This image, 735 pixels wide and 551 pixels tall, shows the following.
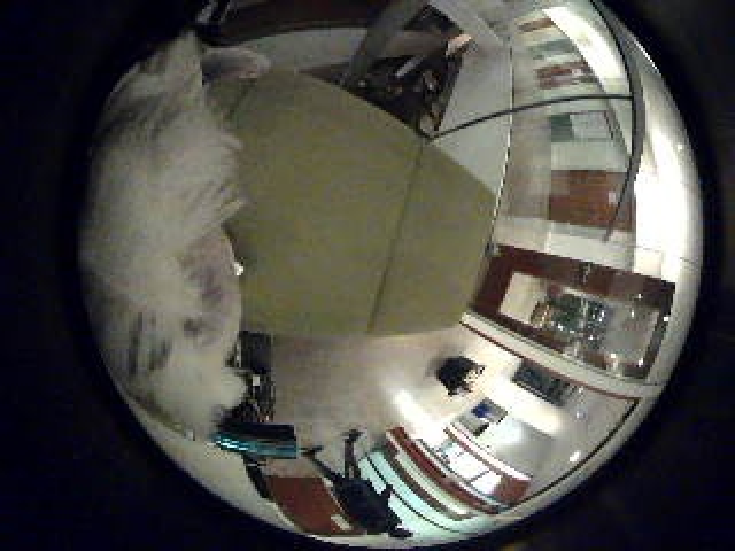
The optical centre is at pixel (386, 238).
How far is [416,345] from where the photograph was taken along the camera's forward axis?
4.423ft

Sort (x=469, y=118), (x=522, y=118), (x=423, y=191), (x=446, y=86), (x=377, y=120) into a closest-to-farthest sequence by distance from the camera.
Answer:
(x=377, y=120), (x=423, y=191), (x=522, y=118), (x=469, y=118), (x=446, y=86)

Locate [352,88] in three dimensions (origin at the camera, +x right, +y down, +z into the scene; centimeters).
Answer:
(-101.4, -402.0, 371.9)

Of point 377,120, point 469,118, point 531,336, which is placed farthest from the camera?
point 469,118

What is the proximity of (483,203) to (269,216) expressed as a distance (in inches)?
33.80

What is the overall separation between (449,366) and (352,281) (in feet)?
6.20

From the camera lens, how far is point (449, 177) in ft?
2.07

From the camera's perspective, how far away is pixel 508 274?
1495 mm

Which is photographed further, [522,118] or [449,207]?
[522,118]

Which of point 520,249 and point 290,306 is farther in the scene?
point 520,249

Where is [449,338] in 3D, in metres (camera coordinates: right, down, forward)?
(0.620, 1.078, 1.575)

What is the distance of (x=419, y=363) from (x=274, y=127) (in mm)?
1939

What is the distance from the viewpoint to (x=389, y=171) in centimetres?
50.2

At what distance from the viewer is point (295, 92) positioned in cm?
32.9

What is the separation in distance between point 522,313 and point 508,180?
251.9 centimetres

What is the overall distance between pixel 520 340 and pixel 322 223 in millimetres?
1642

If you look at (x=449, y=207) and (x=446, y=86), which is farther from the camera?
(x=446, y=86)

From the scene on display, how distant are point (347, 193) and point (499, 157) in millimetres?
2207

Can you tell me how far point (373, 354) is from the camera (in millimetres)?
1134

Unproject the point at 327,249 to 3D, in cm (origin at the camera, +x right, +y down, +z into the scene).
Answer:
(-16.7, 3.6, 44.5)

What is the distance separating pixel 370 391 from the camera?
1.18 m

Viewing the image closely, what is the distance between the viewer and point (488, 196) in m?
0.79

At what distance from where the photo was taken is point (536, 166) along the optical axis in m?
1.48
